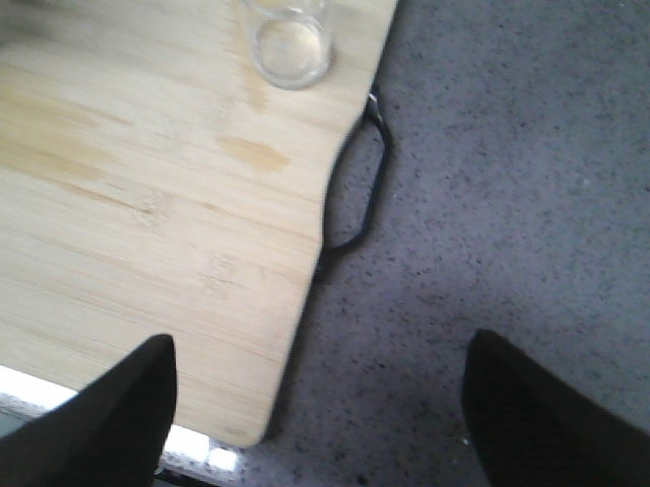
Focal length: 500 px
[request] Estimate the real-world distance between the spot at (636, 42) and the spot at (270, 92). Report lengths in cm.
[reply] In the real scene, the spot at (636, 42) and the spot at (270, 92) are separated by 23.0cm, point to point.
[request] Is the spot at (175, 238) out past 10cm from the camera? Answer yes or no.
[reply] yes
[request] How far away does the spot at (628, 127) sit from the point where this was shot? Report lengths in cm.
[reply] From where the picture was taken, the spot at (628, 127) is about 29.3cm away.
[request] Of the spot at (636, 42) and the spot at (270, 92), which one is farther from the camera?
[reply] Of the spot at (270, 92) and the spot at (636, 42), the one with the larger depth is the spot at (636, 42).
[request] Estimate the real-world distance between the spot at (497, 231) and the spot at (272, 169). Report lengths in cm.
[reply] The distance separating the spot at (497, 231) and the spot at (272, 169) is roughly 12.5cm.
[request] Is the spot at (497, 231) less than 16cm from the camera? Answer yes or no.
[reply] no
[request] Say how far the spot at (175, 238) is from the spot at (420, 160). Report lengths in cm.
[reply] The straight-line distance between the spot at (175, 238) and the spot at (420, 160) is 13.8cm.
